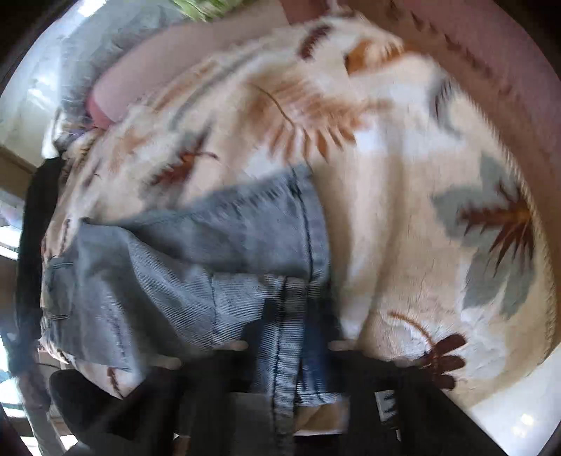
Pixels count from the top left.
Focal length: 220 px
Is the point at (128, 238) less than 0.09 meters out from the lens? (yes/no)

no

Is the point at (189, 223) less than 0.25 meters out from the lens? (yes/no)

yes

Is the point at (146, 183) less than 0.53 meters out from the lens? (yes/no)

yes

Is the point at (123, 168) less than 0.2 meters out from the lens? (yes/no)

no

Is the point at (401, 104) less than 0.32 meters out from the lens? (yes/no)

yes

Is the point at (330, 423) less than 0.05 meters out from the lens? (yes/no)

no

